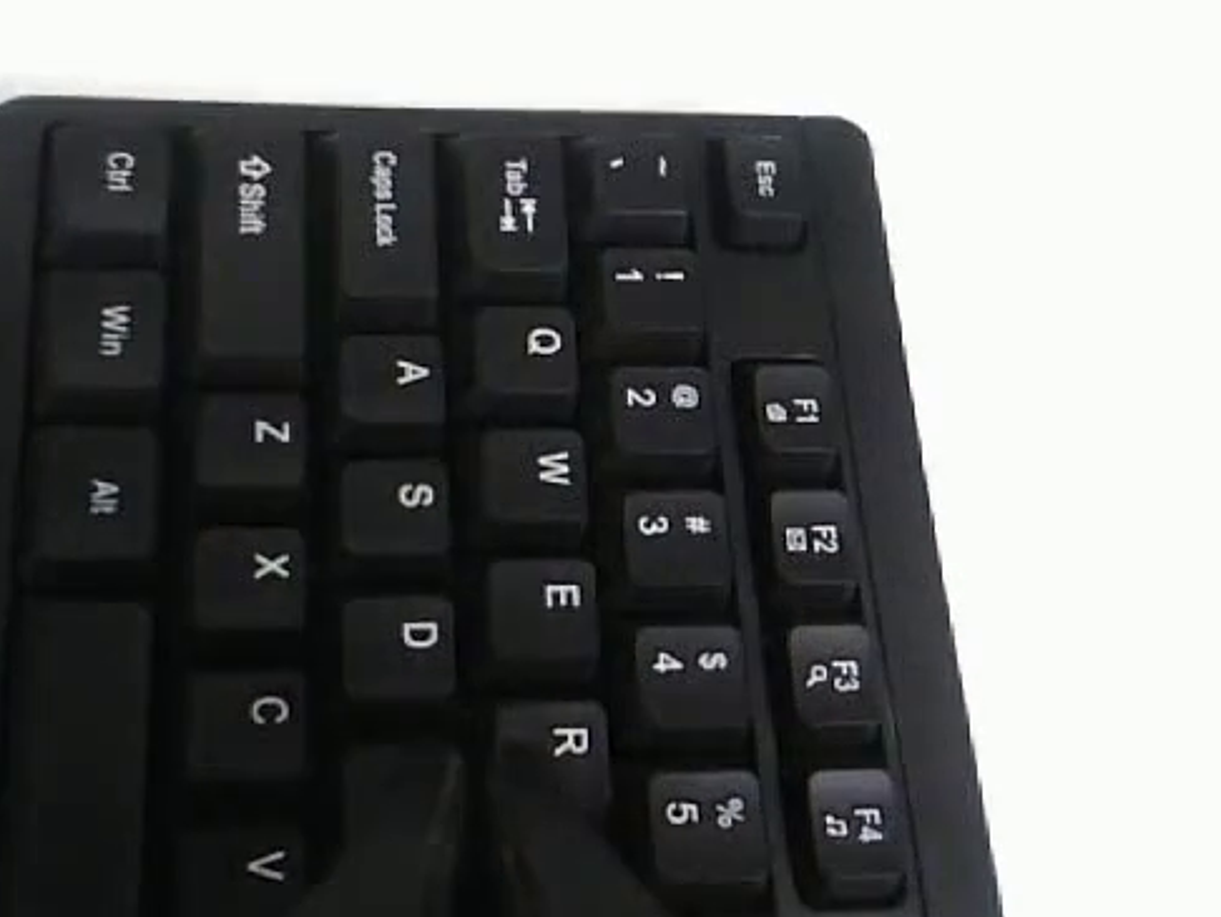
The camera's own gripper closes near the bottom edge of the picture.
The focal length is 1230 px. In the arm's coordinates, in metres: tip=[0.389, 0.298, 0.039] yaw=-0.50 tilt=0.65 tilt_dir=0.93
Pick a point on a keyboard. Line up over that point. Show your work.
Keyboard: at (335, 433)
Going straight down, the gripper lands at: (440, 902)
Gap right in the picture ~ -0.015 m
Gap up in the picture ~ 0.060 m
Picture right, in the arm's axes = (cos(yaw), sin(yaw)) = (cos(-0.50), sin(-0.50)) = (0.878, -0.479)
Picture up, in the arm's axes = (-sin(yaw), cos(yaw)) = (0.479, 0.878)
Move = gap right * picture right + gap up * picture up = -0.015 * (0.878, -0.479) + 0.060 * (0.479, 0.878) = (0.016, 0.060) m
Target = tip + move = (0.389, 0.298) + (0.016, 0.060) = (0.405, 0.358) m
Length of the move = sqrt(0.016**2 + 0.060**2) = 0.062 m
Lined up before moving (within 0.02 m)? 0.062 >= 0.02, so no
